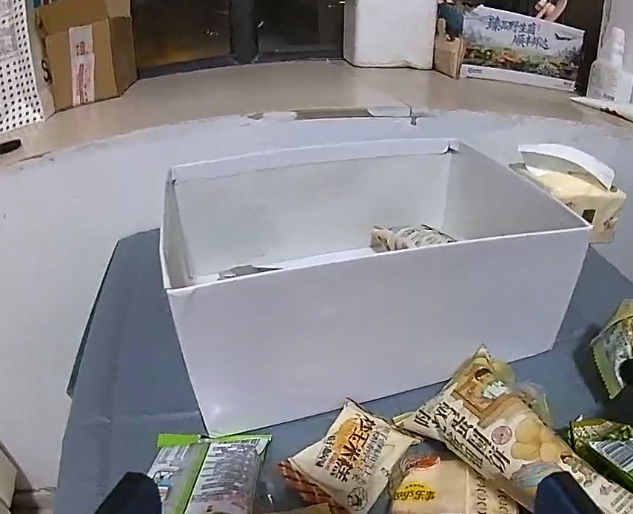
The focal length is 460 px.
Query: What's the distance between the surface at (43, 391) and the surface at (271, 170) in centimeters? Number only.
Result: 54.8
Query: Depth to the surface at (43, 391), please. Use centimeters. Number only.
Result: 63.4
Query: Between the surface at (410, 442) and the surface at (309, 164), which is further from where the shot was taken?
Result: surface at (309, 164)
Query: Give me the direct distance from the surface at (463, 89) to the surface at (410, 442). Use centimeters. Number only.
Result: 62.2
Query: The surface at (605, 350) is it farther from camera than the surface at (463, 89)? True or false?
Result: false
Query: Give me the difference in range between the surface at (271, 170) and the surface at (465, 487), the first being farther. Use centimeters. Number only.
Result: 19.1
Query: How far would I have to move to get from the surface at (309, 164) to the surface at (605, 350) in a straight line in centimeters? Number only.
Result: 29.9
